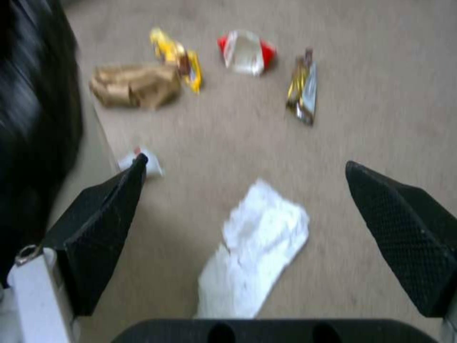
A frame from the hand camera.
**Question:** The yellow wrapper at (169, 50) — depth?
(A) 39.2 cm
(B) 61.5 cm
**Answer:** B

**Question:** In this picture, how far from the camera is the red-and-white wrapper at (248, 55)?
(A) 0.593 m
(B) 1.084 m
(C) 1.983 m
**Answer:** A

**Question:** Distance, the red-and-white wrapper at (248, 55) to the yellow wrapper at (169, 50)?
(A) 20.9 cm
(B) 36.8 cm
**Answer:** A

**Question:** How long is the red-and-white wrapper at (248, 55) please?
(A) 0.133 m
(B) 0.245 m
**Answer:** A

